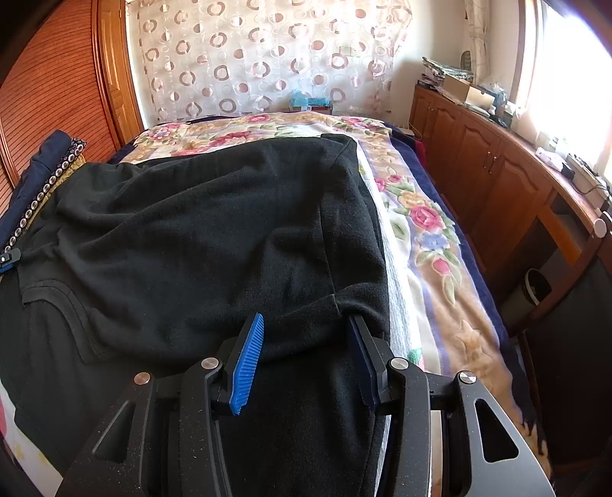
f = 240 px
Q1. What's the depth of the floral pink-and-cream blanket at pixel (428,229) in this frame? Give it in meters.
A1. 0.584 m

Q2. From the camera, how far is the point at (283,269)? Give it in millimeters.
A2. 142 mm

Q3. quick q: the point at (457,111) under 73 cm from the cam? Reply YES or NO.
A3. NO

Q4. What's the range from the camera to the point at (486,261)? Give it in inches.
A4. 36.0 in

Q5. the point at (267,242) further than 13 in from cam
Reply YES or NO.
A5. NO

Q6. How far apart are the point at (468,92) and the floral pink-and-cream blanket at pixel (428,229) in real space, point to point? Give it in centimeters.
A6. 107.6 cm

